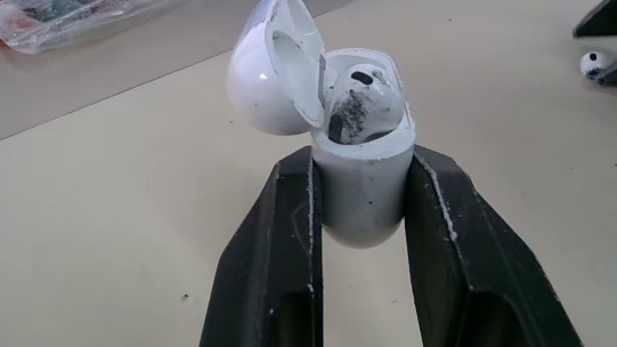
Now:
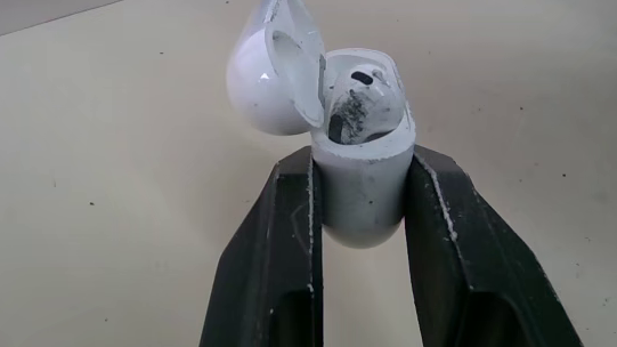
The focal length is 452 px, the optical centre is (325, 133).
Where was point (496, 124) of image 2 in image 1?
[595, 185]
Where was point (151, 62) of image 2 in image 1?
[223, 133]
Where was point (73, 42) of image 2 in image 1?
[144, 116]
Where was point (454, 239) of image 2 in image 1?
on the gripper
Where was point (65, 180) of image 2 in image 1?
[158, 272]
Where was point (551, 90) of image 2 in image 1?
out of view
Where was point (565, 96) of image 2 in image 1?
out of view
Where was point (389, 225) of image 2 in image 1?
on the gripper
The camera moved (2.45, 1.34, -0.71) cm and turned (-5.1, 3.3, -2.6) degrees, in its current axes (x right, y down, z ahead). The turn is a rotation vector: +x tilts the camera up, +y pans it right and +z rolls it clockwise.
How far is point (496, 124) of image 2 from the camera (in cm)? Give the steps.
Match in image 1: (595, 185)
Lens distortion: small
With the camera's turn undone = (595, 185) rotated by (5.1, -3.3, 2.6) degrees = (557, 155)
Shift in x = 557 - 496 = 61 px
Pixels from centre = 557 - 325 = 232 px
Depth = (focal length * move right - pixels from centre * move ahead) / shift = (452 * 2.45 - 232 * (-0.71)) / 61 = (1107.4 - (-164.72)) / 61 = 1272.12 / 61 = 20.9 cm
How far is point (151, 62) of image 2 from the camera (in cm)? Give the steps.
Match in image 1: (223, 133)
Lens distortion: small
With the camera's turn undone = (223, 133) rotated by (5.1, -3.3, 2.6) degrees = (196, 87)
Shift in x = 196 - 151 = 45 px
Pixels from centre = 196 - 325 = -129 px
Depth = (focal length * move right - pixels from centre * move ahead) / shift = (452 * 2.45 - (-129) * (-0.71)) / 45 = (1107.4 - 91.59) / 45 = 1015.81 / 45 = 22.6 cm
